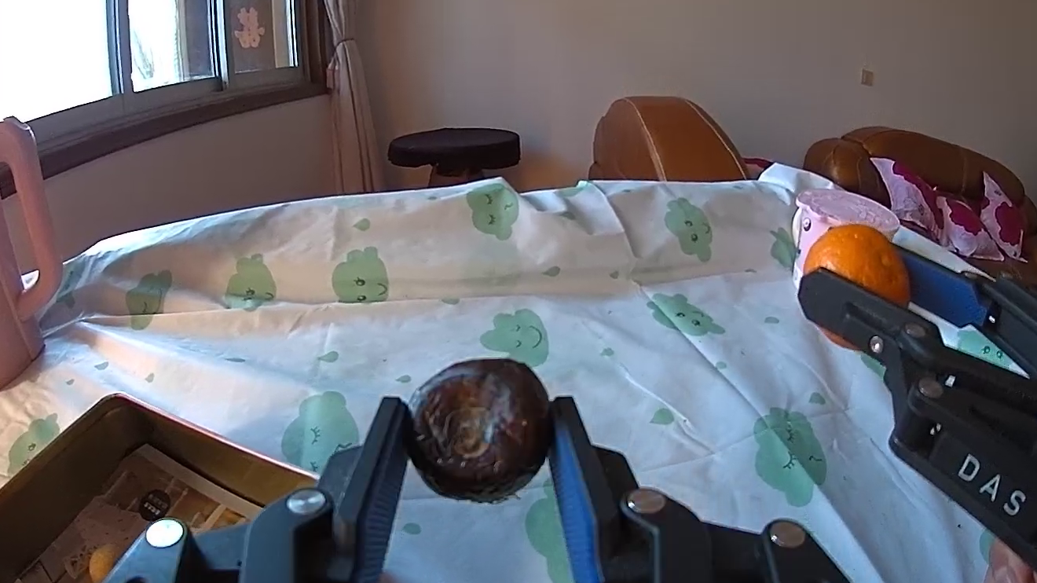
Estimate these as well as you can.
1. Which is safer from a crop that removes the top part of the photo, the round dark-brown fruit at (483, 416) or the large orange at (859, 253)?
the round dark-brown fruit
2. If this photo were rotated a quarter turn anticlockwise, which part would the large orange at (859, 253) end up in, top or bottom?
top
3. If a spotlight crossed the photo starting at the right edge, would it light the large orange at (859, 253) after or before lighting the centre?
before
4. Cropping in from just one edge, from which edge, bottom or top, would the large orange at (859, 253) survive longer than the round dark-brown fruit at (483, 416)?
bottom
